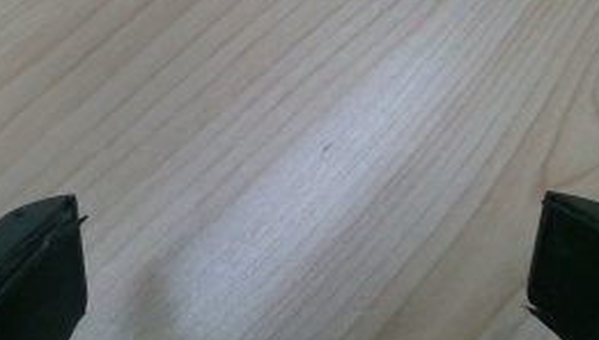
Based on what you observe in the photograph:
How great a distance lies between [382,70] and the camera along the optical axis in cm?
14.8

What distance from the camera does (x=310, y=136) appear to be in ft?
0.457

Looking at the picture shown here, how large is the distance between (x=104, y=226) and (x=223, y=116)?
4.4cm

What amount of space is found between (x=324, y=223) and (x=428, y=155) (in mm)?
35

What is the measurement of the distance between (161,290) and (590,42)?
5.58 inches

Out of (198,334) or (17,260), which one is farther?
(198,334)

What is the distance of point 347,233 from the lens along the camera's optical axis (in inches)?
5.11

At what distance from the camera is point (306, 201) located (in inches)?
5.21

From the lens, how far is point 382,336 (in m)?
0.121

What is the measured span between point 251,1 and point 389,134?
0.196 ft

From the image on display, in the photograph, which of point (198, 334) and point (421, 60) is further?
point (421, 60)

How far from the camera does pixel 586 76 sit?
15.1 cm

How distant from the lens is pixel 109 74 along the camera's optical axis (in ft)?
0.469

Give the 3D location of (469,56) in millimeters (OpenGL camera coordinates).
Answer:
(49, 33, -151)

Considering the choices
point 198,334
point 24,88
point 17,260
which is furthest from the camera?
point 24,88

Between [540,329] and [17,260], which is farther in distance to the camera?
[540,329]

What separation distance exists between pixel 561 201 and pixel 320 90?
0.238 feet

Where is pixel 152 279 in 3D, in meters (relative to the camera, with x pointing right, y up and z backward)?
(-0.037, -0.028, -0.122)

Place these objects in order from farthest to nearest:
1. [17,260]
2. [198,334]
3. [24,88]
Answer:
[24,88], [198,334], [17,260]

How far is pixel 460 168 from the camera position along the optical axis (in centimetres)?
13.8

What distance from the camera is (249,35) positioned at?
0.150 m

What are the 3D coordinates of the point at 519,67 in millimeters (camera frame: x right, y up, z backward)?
(63, 29, -151)

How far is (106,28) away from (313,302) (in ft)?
0.333
